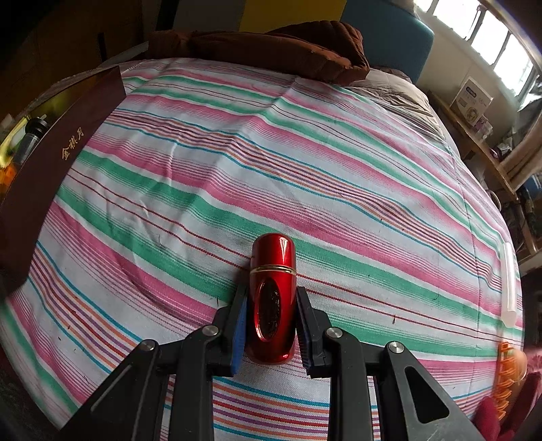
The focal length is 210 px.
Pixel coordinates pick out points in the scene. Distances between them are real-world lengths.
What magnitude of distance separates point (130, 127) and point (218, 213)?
0.553ft

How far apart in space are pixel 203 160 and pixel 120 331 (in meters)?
0.151

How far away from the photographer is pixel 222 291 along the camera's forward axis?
0.408 ft

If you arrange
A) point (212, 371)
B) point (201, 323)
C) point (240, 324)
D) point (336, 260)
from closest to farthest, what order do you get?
point (212, 371) → point (240, 324) → point (201, 323) → point (336, 260)

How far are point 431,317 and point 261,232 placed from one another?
0.558ft

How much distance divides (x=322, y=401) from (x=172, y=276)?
12.7cm

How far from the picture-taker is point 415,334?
5.00 inches

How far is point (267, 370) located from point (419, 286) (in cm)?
14.6

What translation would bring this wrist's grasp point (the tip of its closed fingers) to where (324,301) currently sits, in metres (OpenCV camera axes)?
(0.036, 0.007, 0.002)

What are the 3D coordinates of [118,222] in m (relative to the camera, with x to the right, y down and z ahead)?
(-0.117, -0.011, 0.129)

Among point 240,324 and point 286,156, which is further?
point 286,156

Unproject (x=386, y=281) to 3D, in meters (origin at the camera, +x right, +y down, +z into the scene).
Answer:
(0.093, 0.035, 0.145)

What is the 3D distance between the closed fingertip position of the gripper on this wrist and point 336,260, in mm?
54

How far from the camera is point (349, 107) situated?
0.883ft

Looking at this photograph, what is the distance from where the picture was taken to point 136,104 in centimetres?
19.9

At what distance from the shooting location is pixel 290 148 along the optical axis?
195 millimetres

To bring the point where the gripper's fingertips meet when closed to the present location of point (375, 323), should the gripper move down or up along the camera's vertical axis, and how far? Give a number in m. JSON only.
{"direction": "down", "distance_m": 0.026}

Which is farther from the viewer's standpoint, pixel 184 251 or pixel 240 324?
pixel 184 251

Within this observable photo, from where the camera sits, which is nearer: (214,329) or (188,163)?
(214,329)

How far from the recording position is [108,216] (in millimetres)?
130

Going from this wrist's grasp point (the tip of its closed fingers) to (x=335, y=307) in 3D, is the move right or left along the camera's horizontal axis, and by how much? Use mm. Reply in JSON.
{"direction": "right", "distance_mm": 44}

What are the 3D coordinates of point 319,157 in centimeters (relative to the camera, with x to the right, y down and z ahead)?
(5.0, -8.0, 19.5)

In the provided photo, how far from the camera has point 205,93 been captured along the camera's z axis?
225mm

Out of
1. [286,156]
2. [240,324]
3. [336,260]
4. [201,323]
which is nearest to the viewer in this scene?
[240,324]

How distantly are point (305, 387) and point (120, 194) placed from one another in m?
0.200

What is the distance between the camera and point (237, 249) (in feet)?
0.455

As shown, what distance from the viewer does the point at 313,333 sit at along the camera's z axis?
7.7 centimetres
